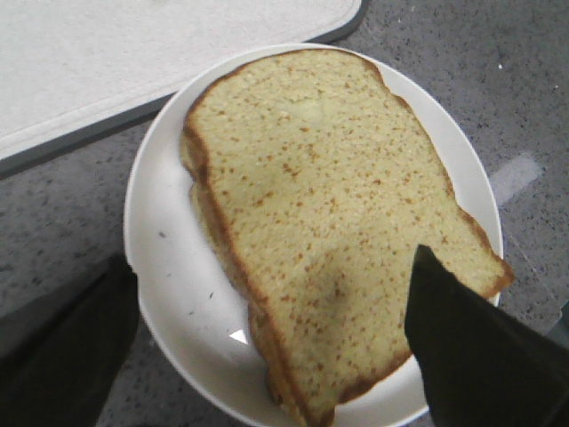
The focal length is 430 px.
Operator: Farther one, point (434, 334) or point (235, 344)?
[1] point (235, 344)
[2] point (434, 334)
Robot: 1
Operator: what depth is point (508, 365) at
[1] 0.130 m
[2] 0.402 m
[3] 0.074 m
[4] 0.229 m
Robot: 3
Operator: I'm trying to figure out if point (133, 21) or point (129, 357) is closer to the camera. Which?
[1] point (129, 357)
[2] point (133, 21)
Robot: 1
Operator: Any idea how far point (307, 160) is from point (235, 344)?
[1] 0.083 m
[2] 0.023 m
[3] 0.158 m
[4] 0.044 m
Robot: 1
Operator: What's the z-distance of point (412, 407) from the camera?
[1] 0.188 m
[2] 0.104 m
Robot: 1
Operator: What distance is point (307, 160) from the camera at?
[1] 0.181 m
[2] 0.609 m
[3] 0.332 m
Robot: 1
